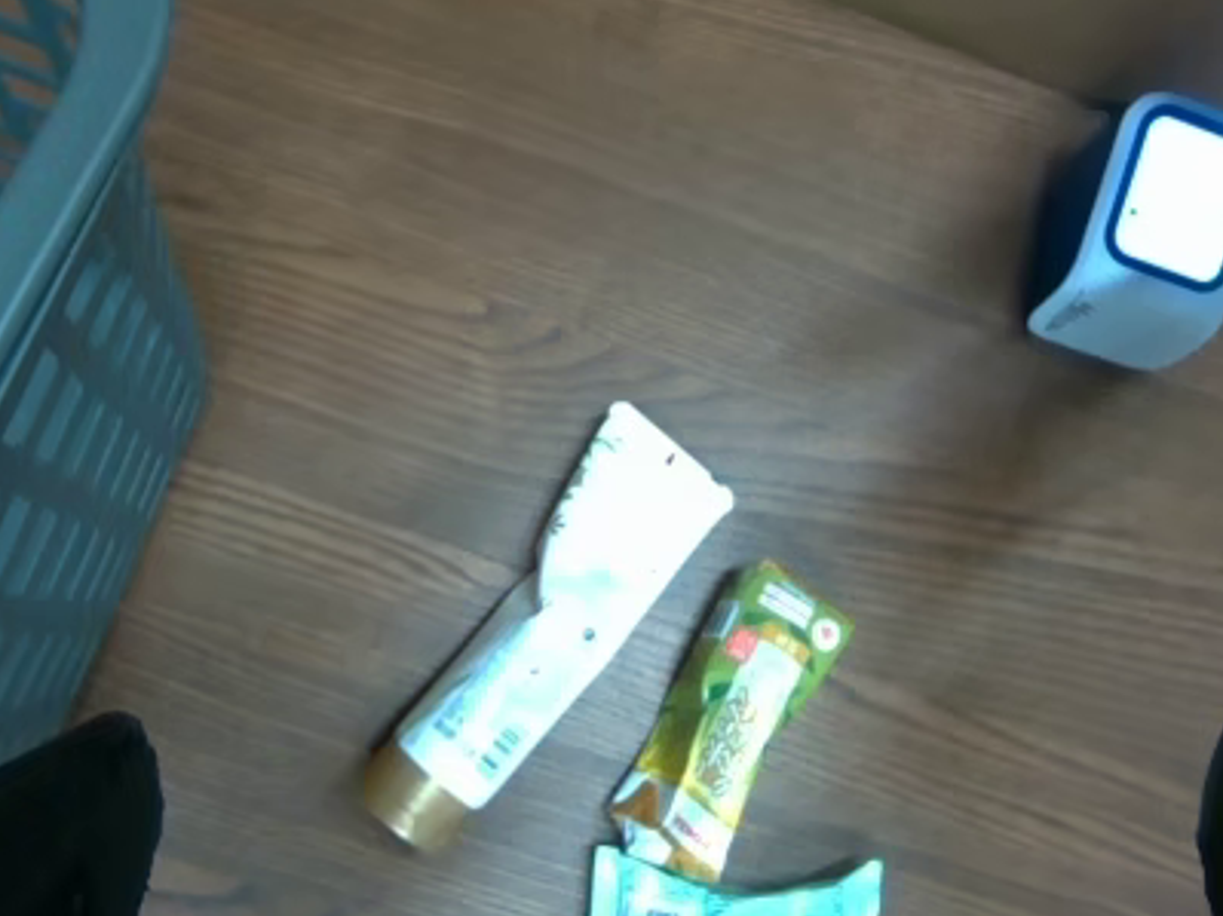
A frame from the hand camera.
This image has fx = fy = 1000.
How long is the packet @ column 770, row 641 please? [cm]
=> 13.6
